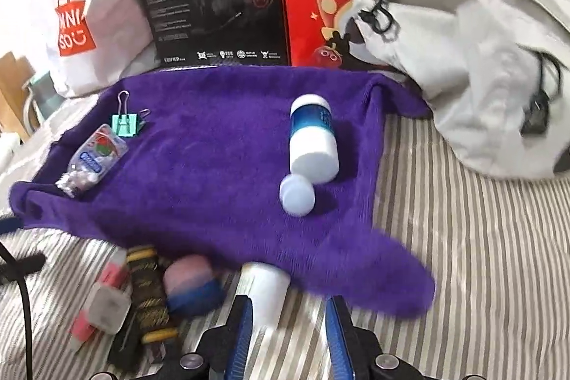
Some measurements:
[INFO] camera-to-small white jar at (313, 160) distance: 20.6 cm.
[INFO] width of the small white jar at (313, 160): 3.3 cm.
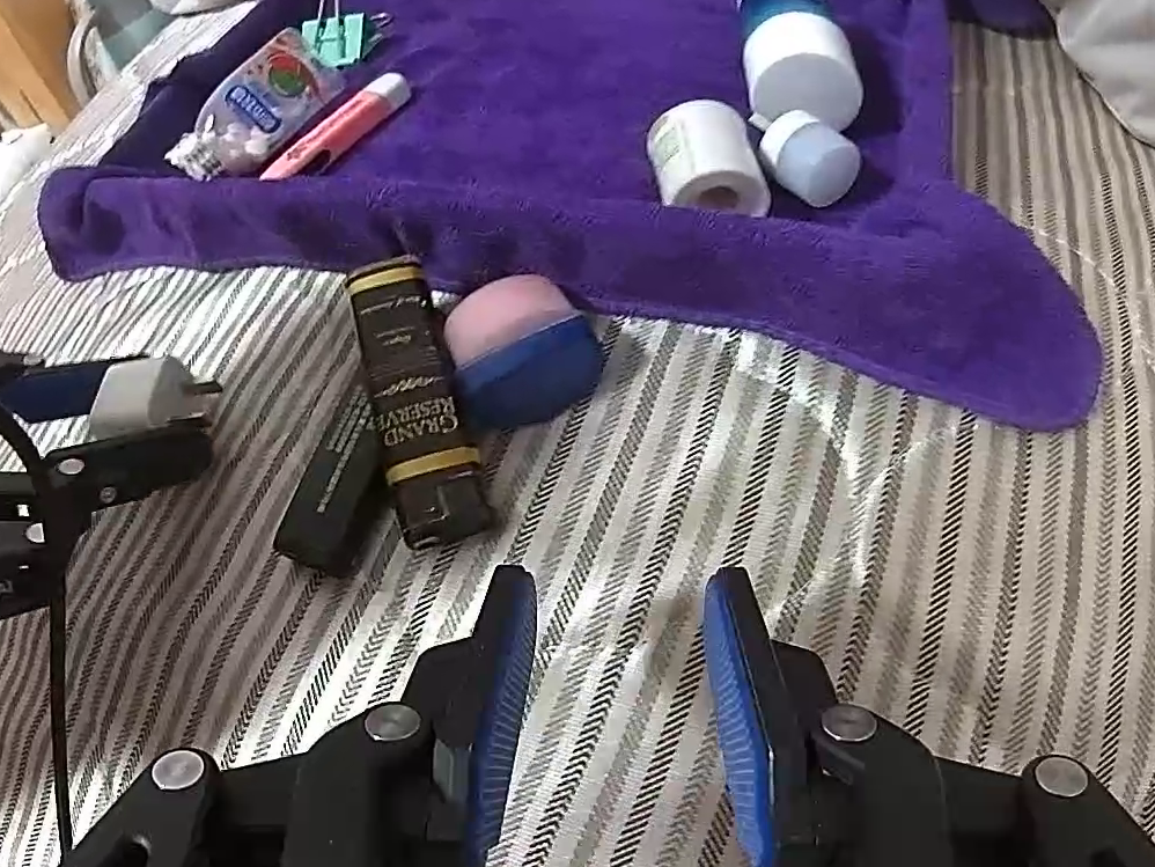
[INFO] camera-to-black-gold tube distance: 16.3 cm.
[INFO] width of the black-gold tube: 2.0 cm.
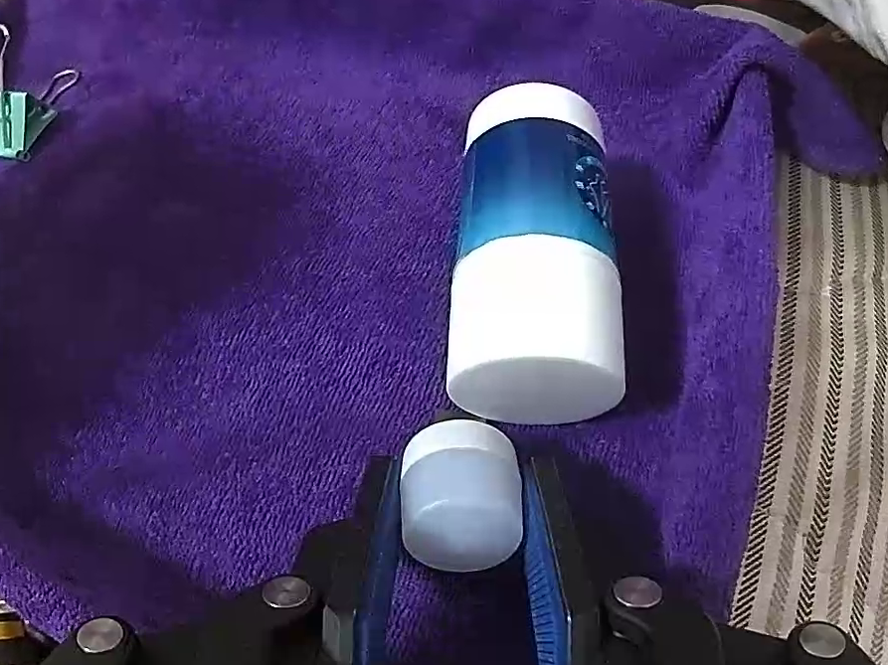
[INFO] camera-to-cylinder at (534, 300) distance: 11.0 cm.
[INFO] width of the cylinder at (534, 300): 3.2 cm.
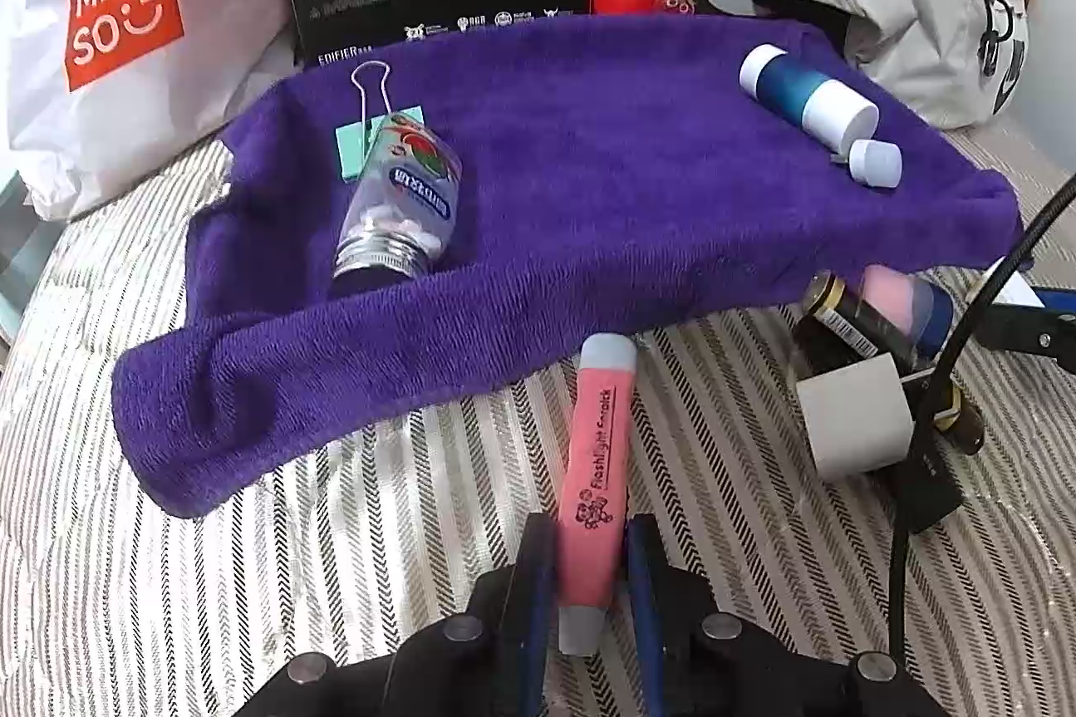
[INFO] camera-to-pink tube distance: 12.2 cm.
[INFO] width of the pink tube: 1.6 cm.
